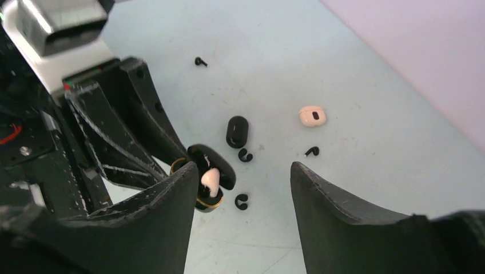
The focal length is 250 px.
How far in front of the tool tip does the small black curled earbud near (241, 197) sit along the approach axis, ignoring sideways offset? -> 104 millimetres forward.
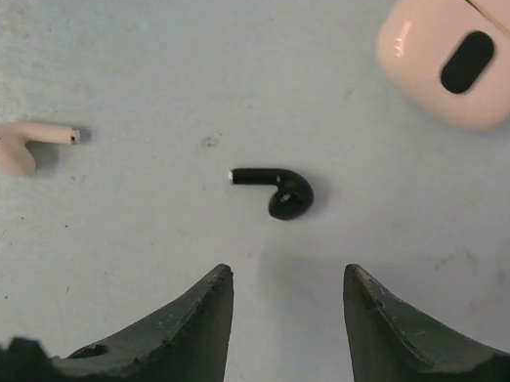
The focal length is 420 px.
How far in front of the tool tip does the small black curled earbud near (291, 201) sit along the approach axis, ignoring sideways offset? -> 24 millimetres forward.
